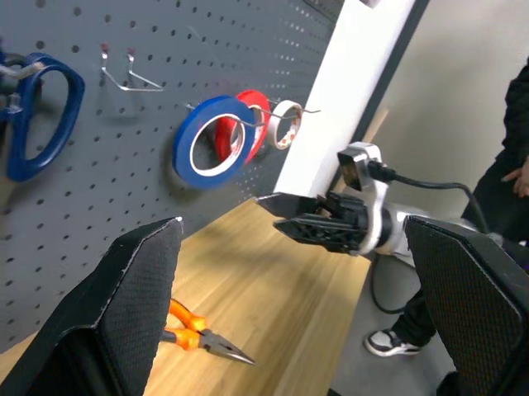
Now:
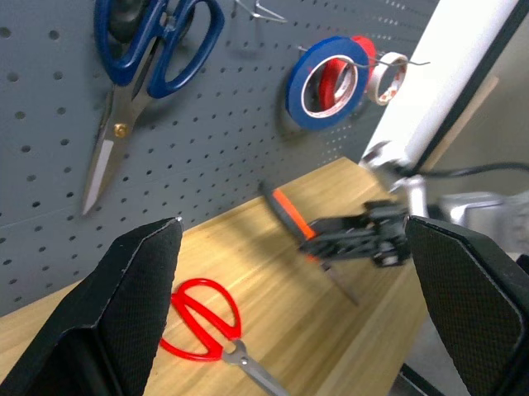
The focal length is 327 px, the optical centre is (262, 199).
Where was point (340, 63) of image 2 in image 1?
[230, 119]
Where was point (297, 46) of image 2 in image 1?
[186, 104]
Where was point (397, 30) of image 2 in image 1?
[290, 79]
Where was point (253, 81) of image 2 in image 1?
[137, 144]
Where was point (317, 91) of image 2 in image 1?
[214, 143]
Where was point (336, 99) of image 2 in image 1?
[231, 151]
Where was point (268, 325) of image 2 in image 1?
out of view
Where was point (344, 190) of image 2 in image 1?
[254, 233]
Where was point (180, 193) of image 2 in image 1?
[60, 271]
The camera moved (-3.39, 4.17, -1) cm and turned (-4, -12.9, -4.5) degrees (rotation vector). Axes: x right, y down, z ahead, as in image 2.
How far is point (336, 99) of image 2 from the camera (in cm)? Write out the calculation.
Match in image 1: (231, 151)
Lens distortion: small
Without the rotation = (231, 151) rotated by (4, 12.9, 4.5) degrees = (310, 128)
Parallax in y = 128 - 99 = 29 px
Pixels from centre = 128 - 199 = -71 px
Depth = (focal length · move down - pixels from centre · move ahead) / parallax = (327 · 4.17 - (-71) · (-1)) / 29 = (1363.59 - 71) / 29 = 1292.59 / 29 = 44.6 cm
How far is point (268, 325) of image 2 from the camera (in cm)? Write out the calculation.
Match in image 1: out of view, so can't triangulate
Depth ≈ 34.3 cm
